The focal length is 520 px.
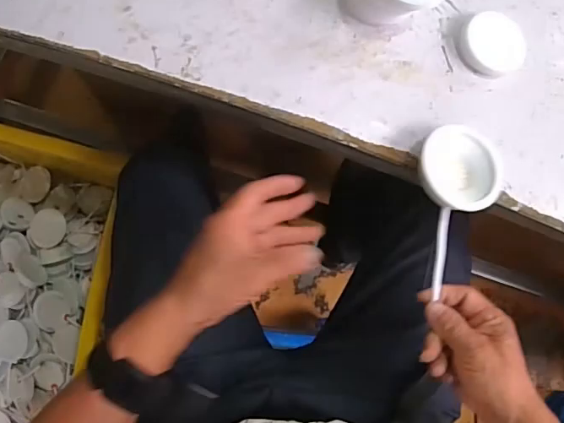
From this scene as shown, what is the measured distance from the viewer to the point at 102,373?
1.102 feet

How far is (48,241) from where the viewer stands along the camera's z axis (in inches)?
34.32

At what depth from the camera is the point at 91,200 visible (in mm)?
962

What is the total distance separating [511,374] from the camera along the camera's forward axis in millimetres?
362

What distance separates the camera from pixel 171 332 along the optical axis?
35.9cm

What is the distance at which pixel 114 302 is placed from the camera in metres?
0.536

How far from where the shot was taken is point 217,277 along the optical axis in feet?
1.178

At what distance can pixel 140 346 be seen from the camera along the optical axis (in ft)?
1.141
